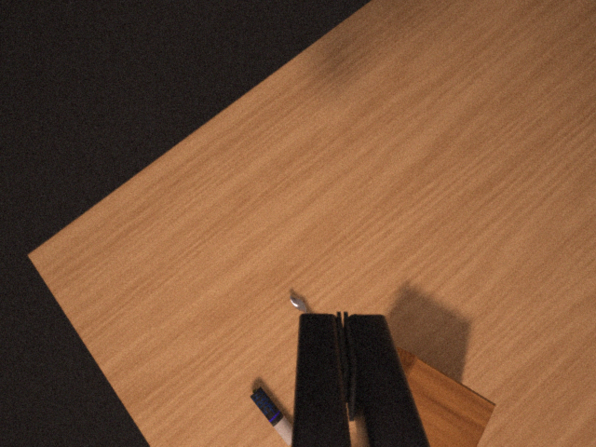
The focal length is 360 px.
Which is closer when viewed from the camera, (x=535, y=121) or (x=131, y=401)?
(x=131, y=401)

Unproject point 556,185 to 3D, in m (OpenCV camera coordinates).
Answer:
(0.218, -0.032, 0.305)

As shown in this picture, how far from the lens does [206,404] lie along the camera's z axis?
0.277 m

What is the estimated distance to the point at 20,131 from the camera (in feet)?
3.528

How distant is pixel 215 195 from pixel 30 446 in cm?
99.6

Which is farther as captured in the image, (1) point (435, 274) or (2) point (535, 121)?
(2) point (535, 121)

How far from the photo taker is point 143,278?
0.300 m

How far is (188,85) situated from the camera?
1091mm

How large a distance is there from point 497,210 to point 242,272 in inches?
8.60

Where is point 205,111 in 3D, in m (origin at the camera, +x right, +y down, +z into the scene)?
(-0.274, -0.332, 1.070)

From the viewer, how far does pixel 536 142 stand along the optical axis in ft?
1.031

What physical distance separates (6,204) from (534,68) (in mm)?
1257

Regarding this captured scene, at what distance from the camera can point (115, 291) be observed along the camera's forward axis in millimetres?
298

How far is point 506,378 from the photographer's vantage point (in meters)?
0.274

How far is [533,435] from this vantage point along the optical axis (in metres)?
0.265

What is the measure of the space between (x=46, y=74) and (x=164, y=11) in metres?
0.413

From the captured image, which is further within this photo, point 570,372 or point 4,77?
point 4,77
